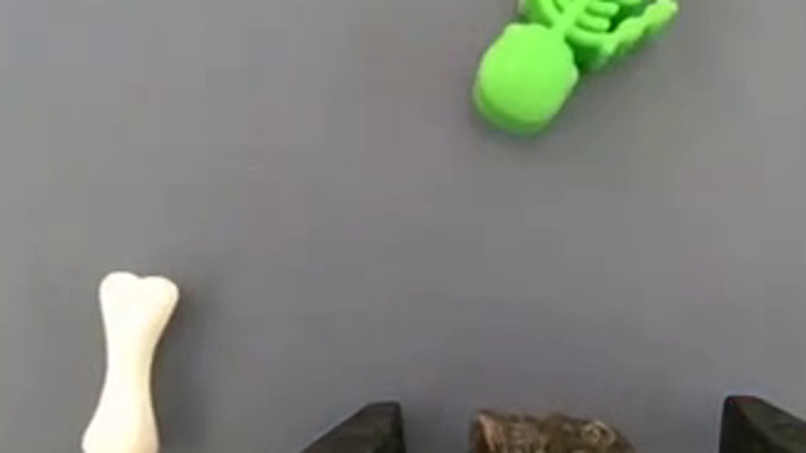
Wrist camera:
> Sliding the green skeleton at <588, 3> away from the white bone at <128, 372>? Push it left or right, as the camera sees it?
right
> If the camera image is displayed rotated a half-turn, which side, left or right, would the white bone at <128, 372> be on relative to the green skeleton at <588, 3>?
right
